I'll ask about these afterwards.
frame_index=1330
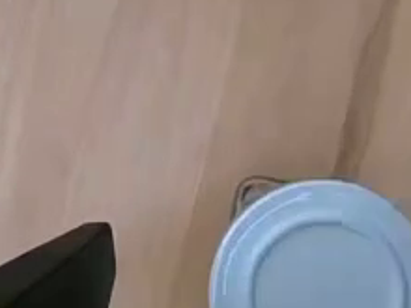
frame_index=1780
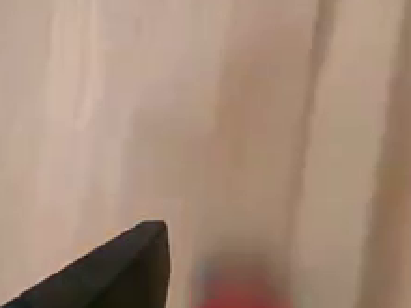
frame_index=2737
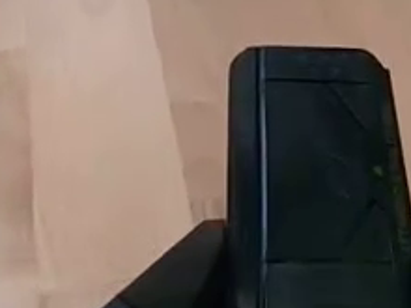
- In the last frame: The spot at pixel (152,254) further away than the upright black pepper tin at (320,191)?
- Yes.
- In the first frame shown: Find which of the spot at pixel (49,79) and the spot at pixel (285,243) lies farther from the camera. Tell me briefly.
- The spot at pixel (49,79) is the farther one.
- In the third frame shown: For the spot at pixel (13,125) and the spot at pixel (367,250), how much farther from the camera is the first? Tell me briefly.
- 12 cm, approximately.
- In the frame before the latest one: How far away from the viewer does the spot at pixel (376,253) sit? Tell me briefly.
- Close to 35 cm.
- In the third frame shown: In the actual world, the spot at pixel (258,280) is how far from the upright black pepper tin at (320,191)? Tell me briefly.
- Somewhere around 2 cm.
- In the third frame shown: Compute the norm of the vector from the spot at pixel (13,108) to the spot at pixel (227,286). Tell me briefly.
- My estimate is 14 cm.
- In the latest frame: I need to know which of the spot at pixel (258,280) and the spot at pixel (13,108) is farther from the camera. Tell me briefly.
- Looks like the spot at pixel (13,108).
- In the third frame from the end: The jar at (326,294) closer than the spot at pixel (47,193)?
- Yes.
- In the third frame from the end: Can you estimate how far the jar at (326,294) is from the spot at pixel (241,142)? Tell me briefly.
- Close to 12 cm.
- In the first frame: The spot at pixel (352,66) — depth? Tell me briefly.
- It's about 22 cm away.
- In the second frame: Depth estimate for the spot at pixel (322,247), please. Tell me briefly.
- I'd estimate 35 cm.
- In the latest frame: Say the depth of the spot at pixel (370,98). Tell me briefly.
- The camera is 11 cm from the spot at pixel (370,98).
